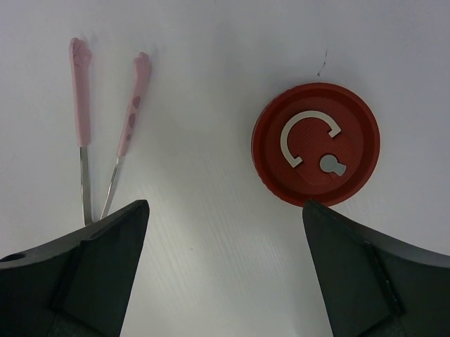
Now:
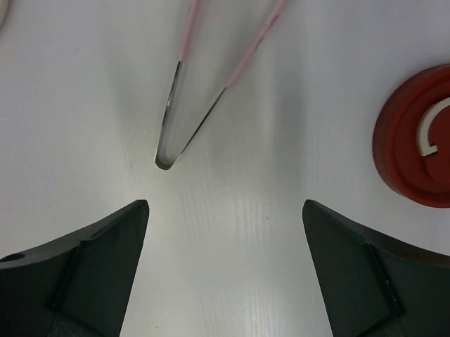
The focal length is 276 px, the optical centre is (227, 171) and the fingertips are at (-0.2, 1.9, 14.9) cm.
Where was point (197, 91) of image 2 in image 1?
[101, 169]
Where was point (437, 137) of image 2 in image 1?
[297, 149]
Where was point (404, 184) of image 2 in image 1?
[287, 195]
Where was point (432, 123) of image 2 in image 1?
[288, 138]
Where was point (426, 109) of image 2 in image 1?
[281, 129]
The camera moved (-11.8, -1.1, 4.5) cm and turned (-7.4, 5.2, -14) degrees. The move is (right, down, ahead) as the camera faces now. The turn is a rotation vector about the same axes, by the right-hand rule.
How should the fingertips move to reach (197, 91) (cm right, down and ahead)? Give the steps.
Match in image 1: (101, 169)
Lens distortion: small
Without the rotation = (101, 169) rotated by (7.4, -5.2, 14) degrees = (76, 97)
Shift in x = 76 - 197 = -121 px
Pixels from centre = 76 - 227 = -151 px
Depth = (focal length · move right - pixels from centre · move ahead) / shift = (276 · (-11.8) - (-151) · 4.5) / (-121) = (-3256.8 - (-679.5)) / (-121) = -2577.3 / (-121) = 21.3 cm
Right of the camera = (x - centre x) · depth / focal length = (197 - 227) · 21.3 / 276 = -2.3 cm
Down from the camera = (y - centre y) · depth / focal length = (91 - 171) · 21.3 / 276 = -6.2 cm
From the fingertips = (right, down, depth) - fingertips = (-2.3, -6.2, 21.3) - (-0.2, 1.9, 14.9) = (-2.1, -8.1, 6.4) cm
Between the fingers? no
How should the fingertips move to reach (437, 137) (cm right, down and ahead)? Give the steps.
Match in image 1: (297, 149)
Lens distortion: small
Without the rotation = (297, 149) rotated by (7.4, -5.2, 14) degrees = (279, 128)
Shift in x = 279 - 437 = -158 px
Pixels from centre = 279 - 227 = 52 px
Depth = (focal length · move right - pixels from centre · move ahead) / shift = (276 · (-11.8) - 52 · 4.5) / (-158) = (-3256.8 - 234) / (-158) = -3490.8 / (-158) = 22.1 cm
Right of the camera ≈ 17.1 cm
Down from the camera ≈ -2.8 cm
From the fingertips = (right, down, depth) - fingertips = (17.1, -2.8, 22.1) - (-0.2, 1.9, 14.9) = (17.3, -4.7, 7.2) cm
Between the fingers? no
